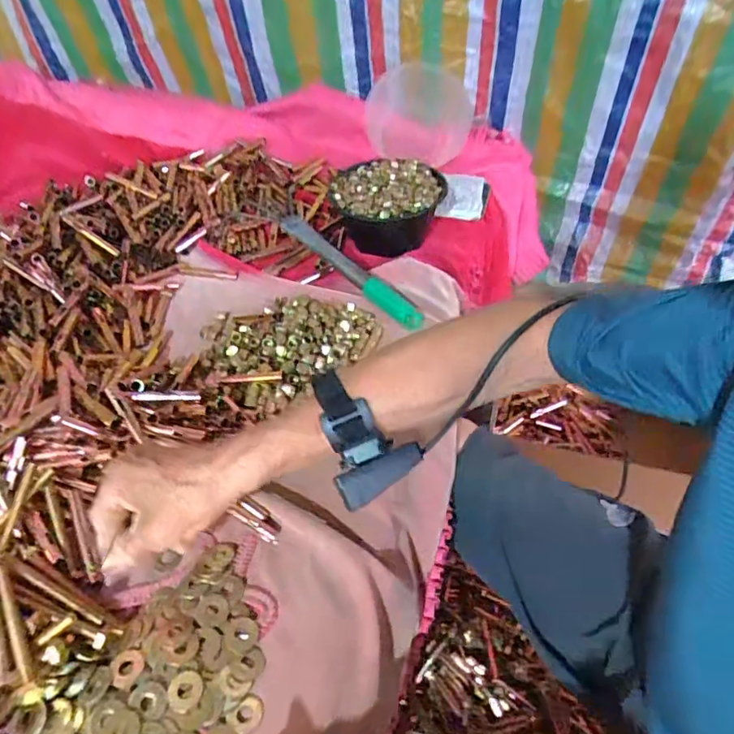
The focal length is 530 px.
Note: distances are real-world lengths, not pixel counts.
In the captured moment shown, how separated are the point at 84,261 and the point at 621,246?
3.053 ft

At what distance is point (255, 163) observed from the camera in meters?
0.881

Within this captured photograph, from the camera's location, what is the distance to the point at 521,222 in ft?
3.167

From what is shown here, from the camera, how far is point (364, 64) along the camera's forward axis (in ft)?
2.968

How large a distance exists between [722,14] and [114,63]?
1.018 meters

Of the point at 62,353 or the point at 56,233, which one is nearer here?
the point at 62,353

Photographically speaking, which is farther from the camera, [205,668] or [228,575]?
[228,575]

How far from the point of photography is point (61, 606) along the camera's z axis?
404 mm

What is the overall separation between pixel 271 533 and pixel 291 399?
0.144m

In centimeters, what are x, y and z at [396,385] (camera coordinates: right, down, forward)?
(2.2, 1.3, 38.6)

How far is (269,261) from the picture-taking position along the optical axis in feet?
2.506

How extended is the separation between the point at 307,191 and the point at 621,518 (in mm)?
649

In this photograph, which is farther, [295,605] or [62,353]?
[62,353]

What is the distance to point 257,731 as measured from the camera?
0.367 meters

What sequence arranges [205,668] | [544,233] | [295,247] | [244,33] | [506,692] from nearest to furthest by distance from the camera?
1. [205,668]
2. [506,692]
3. [295,247]
4. [244,33]
5. [544,233]

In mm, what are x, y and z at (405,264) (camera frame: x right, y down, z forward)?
(53, -140, 724)

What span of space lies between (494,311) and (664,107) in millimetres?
663

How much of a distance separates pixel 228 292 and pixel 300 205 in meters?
0.222

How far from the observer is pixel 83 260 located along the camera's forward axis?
0.663 metres

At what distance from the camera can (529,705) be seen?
0.657m

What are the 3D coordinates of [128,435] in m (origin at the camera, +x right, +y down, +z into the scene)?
(-0.217, 0.063, 0.485)

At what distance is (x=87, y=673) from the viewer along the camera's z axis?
38.1 cm

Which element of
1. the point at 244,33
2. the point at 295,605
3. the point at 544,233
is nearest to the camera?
the point at 295,605
